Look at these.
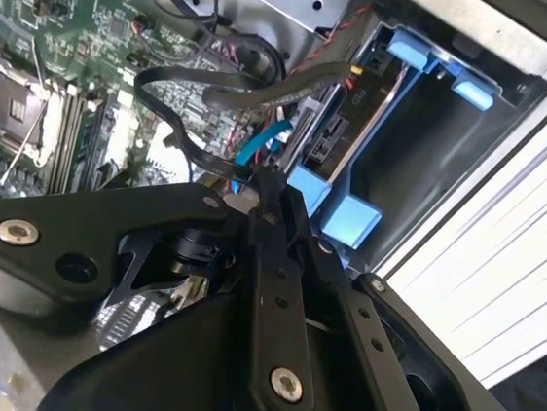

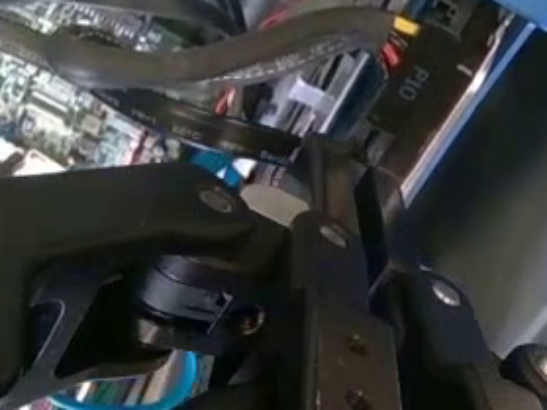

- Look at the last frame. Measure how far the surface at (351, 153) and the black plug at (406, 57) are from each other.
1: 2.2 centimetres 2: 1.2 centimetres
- 1: 2.2 centimetres
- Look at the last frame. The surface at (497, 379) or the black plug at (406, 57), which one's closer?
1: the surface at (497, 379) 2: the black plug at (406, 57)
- 1: the surface at (497, 379)
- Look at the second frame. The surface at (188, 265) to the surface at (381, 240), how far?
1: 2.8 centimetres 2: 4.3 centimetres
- 2: 4.3 centimetres
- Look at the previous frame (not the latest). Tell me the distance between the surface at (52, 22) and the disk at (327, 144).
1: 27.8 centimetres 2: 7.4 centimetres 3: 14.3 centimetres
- 1: 27.8 centimetres
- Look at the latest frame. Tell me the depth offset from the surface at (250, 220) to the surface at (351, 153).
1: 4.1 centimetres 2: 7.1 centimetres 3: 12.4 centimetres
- 1: 4.1 centimetres
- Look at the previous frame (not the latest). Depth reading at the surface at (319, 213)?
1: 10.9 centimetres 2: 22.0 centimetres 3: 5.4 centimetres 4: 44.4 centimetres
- 2: 22.0 centimetres
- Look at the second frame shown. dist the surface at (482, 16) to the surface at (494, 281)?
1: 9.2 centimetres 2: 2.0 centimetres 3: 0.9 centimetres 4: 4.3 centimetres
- 1: 9.2 centimetres
